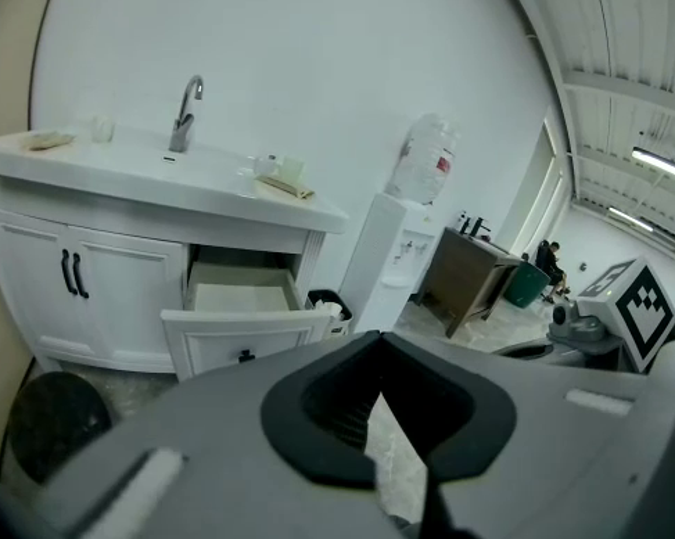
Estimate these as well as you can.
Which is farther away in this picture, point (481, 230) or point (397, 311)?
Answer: point (481, 230)
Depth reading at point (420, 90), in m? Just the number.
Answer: 0.79
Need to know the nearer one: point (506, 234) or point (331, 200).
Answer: point (331, 200)
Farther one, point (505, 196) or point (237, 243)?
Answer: point (505, 196)
